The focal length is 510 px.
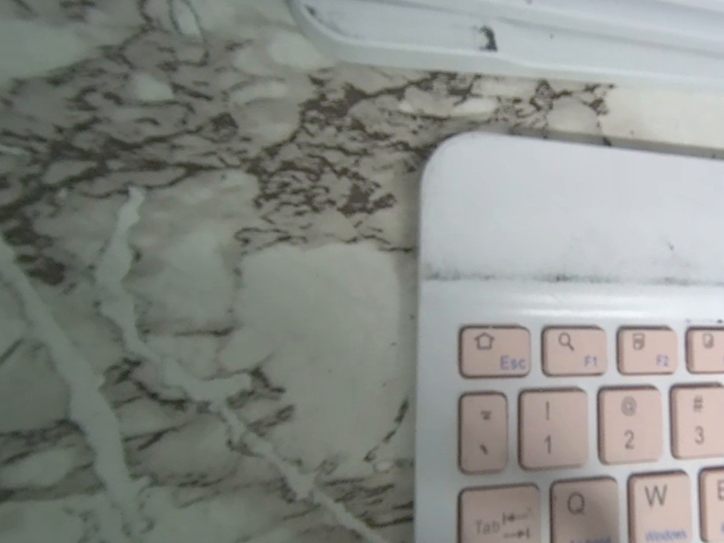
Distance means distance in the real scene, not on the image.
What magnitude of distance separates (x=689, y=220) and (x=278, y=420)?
0.089 m

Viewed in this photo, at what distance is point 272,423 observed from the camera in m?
0.095

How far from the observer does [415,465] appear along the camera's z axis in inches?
3.52

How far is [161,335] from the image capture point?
96mm

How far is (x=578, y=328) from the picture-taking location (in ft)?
0.309

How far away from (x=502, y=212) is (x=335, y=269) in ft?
0.106

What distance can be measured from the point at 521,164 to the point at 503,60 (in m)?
0.018

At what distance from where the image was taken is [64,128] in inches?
3.92

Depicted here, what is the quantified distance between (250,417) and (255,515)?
15 mm

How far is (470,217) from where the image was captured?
9.7 cm

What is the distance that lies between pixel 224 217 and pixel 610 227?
71mm

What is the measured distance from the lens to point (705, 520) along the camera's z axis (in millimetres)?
88

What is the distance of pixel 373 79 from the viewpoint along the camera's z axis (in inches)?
3.96

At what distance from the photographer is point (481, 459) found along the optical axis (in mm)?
92

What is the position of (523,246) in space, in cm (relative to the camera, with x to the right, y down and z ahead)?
(3.1, -0.5, 9.6)

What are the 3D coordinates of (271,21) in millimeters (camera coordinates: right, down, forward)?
(-14, -40, 102)

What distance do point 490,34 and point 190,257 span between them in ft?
0.211

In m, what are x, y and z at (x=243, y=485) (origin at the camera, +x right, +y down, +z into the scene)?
(-0.018, 0.034, 0.094)
